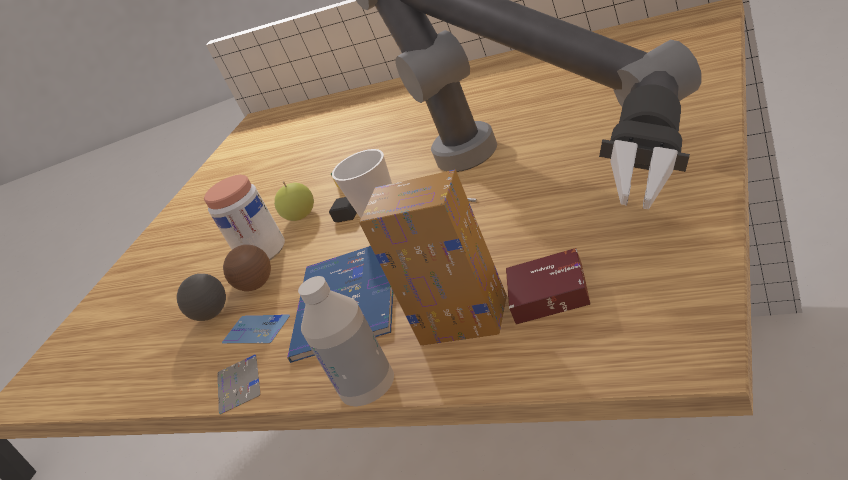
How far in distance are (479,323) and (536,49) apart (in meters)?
0.404

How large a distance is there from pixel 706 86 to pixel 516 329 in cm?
52.1

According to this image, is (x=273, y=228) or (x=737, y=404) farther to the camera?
(x=273, y=228)

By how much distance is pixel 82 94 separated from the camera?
448.2 centimetres

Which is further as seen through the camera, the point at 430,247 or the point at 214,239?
the point at 214,239

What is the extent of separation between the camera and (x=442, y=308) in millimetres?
904

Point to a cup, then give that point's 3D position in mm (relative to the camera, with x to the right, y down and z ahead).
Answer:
[362,183], at (-85, -78, 1152)

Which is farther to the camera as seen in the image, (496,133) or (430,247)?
(496,133)

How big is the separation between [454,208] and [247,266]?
414 millimetres

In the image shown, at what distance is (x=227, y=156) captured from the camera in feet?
5.499

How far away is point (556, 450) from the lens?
1.697m

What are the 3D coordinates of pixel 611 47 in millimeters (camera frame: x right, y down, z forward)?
(240, -246, 1062)

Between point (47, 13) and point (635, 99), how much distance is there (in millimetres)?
4047

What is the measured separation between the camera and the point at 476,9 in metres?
1.119

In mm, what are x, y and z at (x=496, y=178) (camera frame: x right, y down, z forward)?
(105, -89, 1196)

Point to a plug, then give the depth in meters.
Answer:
(342, 210), 1.247 meters

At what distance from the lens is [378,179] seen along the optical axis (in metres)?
1.161

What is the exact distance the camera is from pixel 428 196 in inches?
33.30

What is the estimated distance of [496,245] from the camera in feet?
3.463
